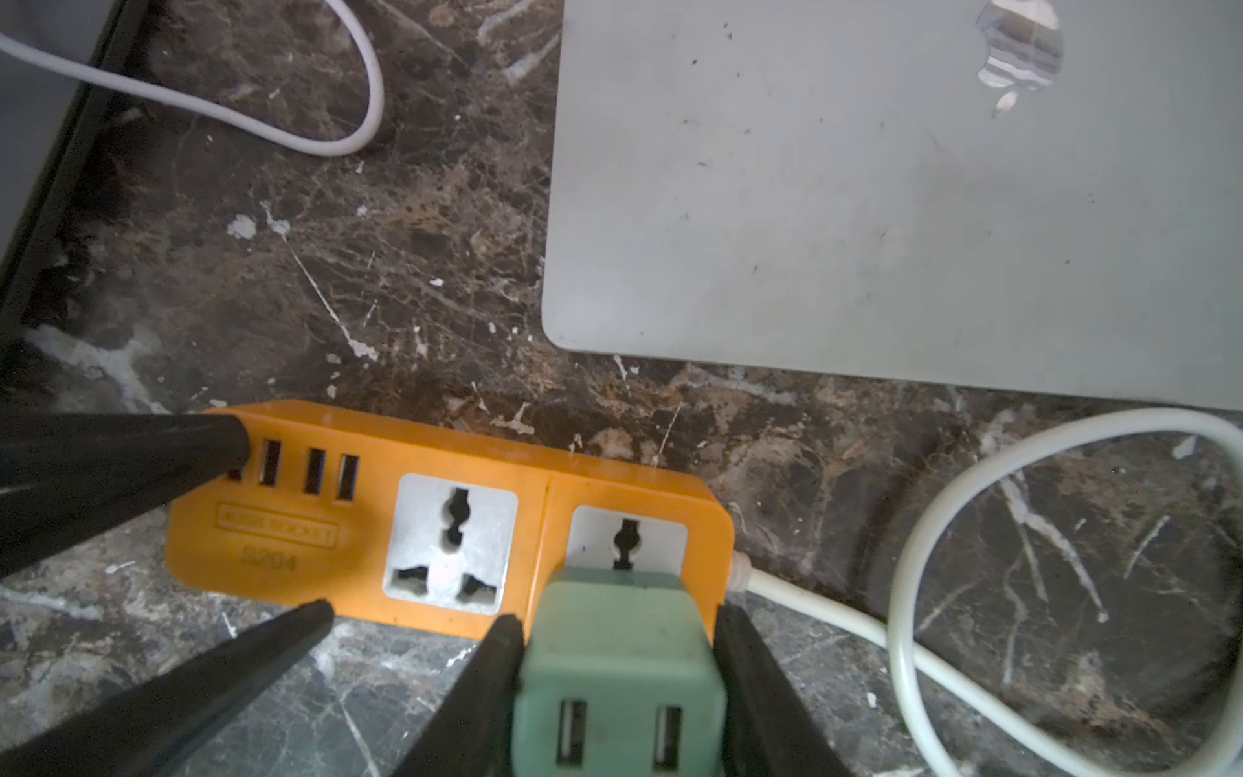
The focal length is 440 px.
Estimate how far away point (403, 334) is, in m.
0.15
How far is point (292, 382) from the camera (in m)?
0.15
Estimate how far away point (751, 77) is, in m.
0.14
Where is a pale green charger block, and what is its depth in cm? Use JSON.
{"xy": [618, 665], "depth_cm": 8.1}
